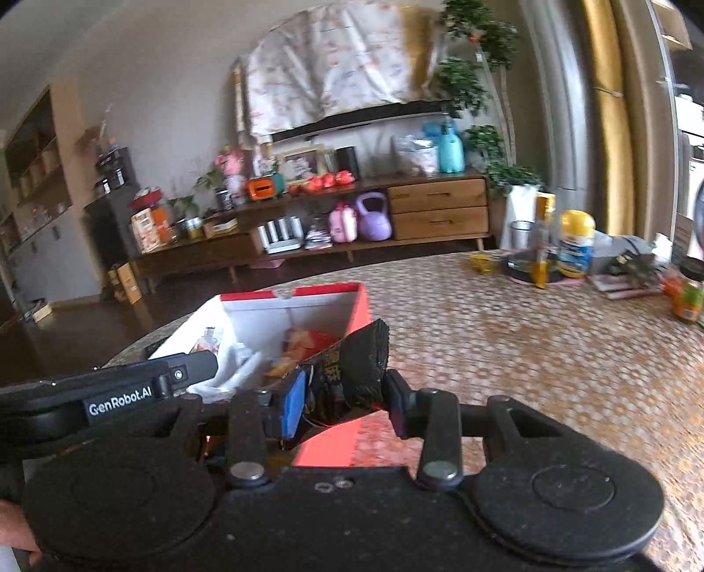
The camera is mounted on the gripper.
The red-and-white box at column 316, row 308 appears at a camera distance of 40 cm.
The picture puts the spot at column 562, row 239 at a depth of 45 cm.
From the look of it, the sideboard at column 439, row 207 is 156 cm from the camera.
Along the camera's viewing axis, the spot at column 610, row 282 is 42 cm out.
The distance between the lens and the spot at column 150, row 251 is 207 cm.
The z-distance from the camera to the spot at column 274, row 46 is 148 cm.
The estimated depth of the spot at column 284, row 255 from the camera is 194 cm.
